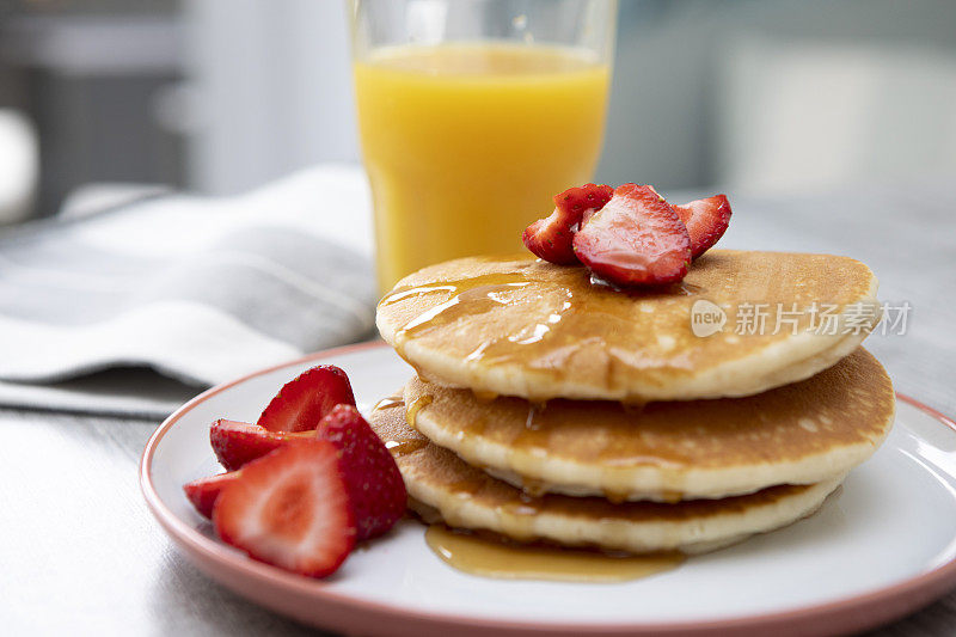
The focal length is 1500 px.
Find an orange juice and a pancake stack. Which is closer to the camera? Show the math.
Orange juice: pixel (472, 144), depth ≈ 47.0 cm
Pancake stack: pixel (632, 397), depth ≈ 29.6 cm
Comparison: 29.6 < 47.0
Closer to the camera: pancake stack
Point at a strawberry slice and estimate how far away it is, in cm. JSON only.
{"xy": [290, 509], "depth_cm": 28.8}
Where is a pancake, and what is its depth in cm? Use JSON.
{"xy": [627, 329], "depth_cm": 30.8}
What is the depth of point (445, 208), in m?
0.484
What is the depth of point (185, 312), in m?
0.449
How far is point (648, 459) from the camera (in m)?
0.293
